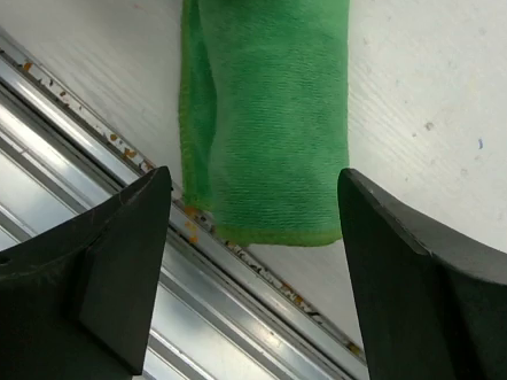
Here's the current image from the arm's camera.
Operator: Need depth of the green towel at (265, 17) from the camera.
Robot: 17.8 cm.
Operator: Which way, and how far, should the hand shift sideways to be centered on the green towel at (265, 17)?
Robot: 0.4 cm to the right.
